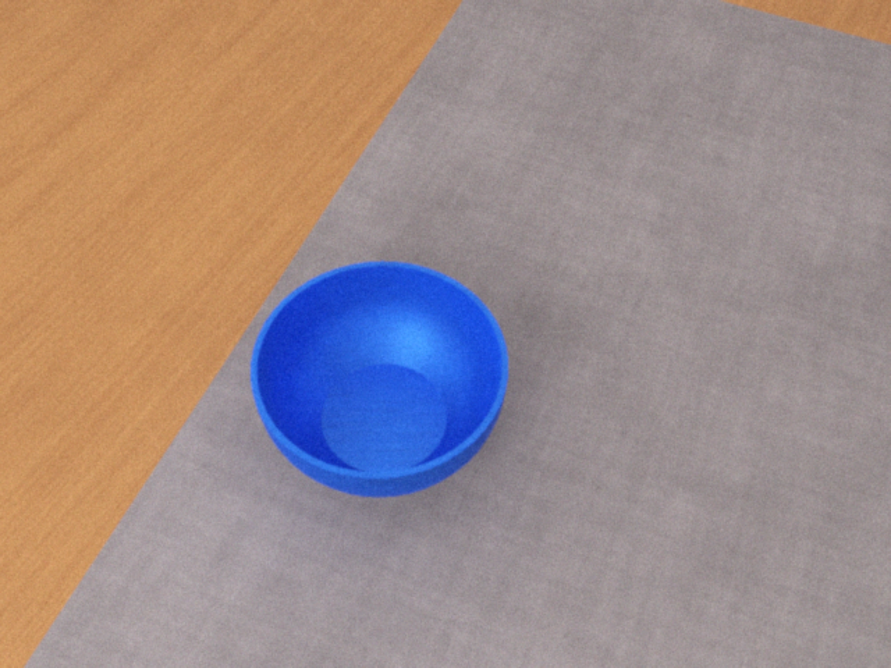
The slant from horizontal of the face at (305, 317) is 78 degrees.
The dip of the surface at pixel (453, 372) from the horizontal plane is 44 degrees.
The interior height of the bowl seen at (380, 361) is 1.8 inches.
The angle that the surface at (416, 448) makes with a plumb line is 90 degrees.
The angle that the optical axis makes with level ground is 55 degrees.
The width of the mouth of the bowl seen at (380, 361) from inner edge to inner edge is 3.9 inches.
